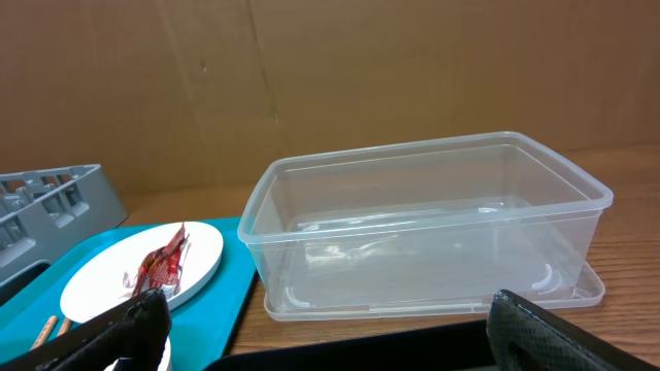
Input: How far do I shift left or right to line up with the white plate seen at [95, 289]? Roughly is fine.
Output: left 28 centimeters
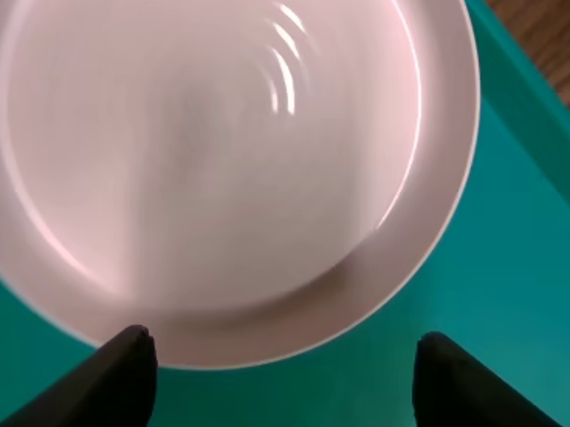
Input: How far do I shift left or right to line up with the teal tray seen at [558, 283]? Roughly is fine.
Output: right 11 centimeters
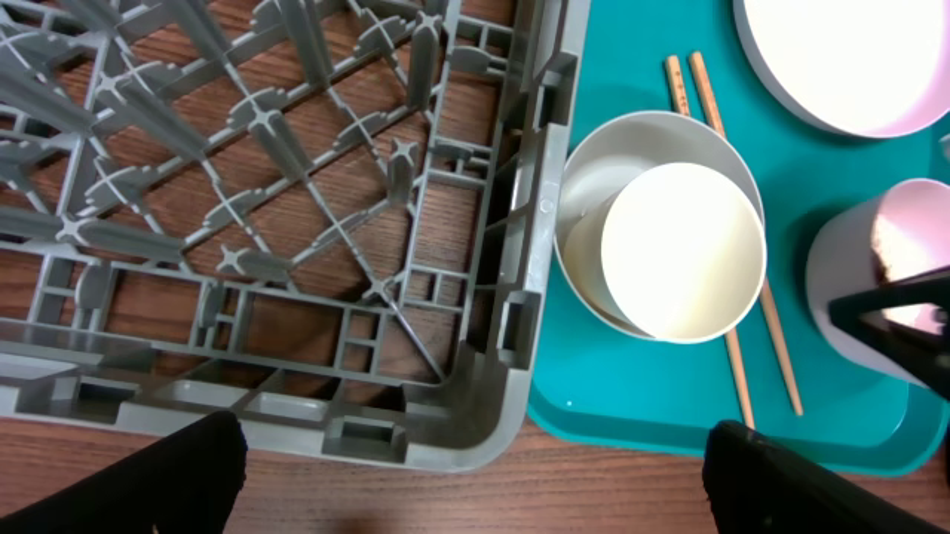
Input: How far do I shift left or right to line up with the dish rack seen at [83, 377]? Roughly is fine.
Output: left 14 centimeters
